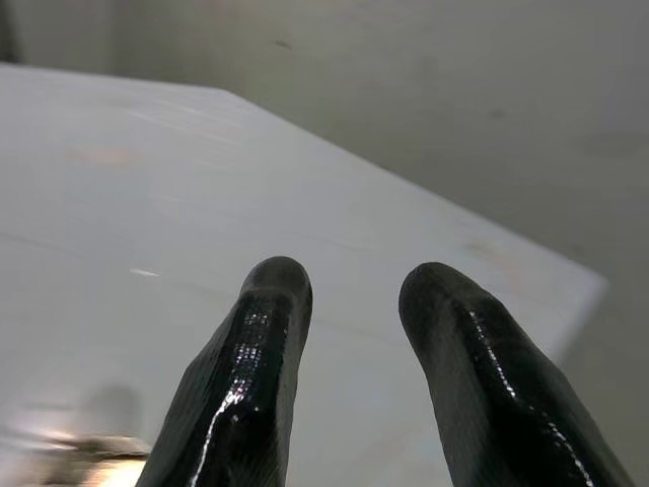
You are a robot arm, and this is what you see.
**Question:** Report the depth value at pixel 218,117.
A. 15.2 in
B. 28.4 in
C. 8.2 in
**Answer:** B

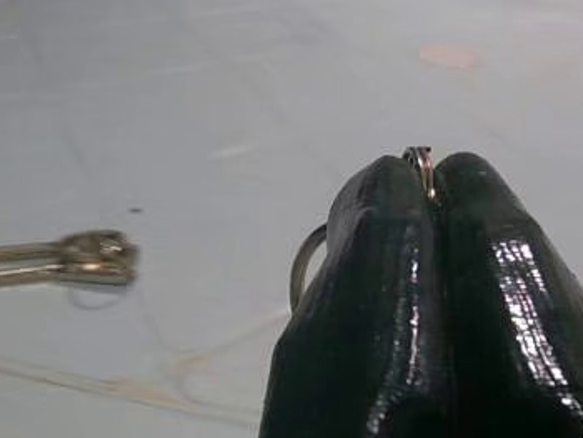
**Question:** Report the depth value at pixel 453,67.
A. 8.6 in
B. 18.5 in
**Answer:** B

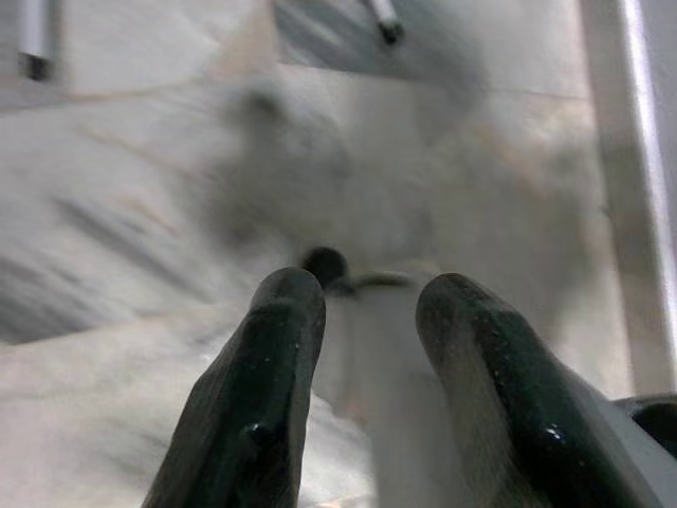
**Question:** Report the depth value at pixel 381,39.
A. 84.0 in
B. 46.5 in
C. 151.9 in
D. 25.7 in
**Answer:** D

